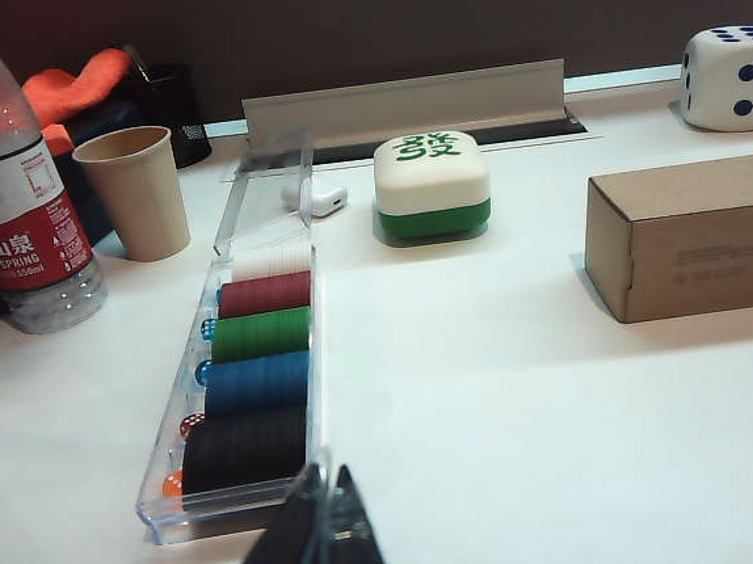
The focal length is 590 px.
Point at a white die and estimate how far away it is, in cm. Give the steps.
Pixel: (735, 66)
Edges: (735, 26), (735, 130)
Span in the image = 130 - 26 = 104 px
True span: about 9.9 cm
Depth = focal length * true span / span in the image = 590 * 9.9 / 104 = 56.2 cm
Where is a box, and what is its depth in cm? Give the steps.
Pixel: (689, 239)
Edges: (682, 165), (702, 312)
Span in the image = sqrt((702 - 682)^2 + (312 - 165)^2) = 148 px
True span: about 8.9 cm
Depth = focal length * true span / span in the image = 590 * 8.9 / 148 = 35.5 cm
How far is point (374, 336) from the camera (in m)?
0.369
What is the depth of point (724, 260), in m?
0.332
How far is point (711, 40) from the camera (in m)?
0.554
